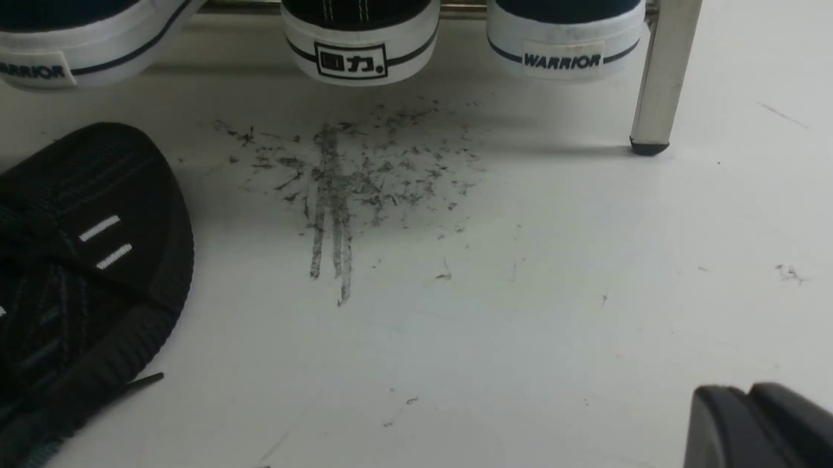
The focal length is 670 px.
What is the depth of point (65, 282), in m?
0.238
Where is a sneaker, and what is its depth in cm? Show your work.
Position in the image: (360, 42)
Edge pixels: (288, 43), (434, 43)
Size in pixels = 434 - 288 = 146 px
Actual size ≈ 6.5 cm
Depth = focal length · actual size / size in pixels = 670 · 6.5 / 146 = 29.8 cm
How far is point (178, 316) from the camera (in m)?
0.293
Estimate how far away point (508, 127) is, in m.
0.420
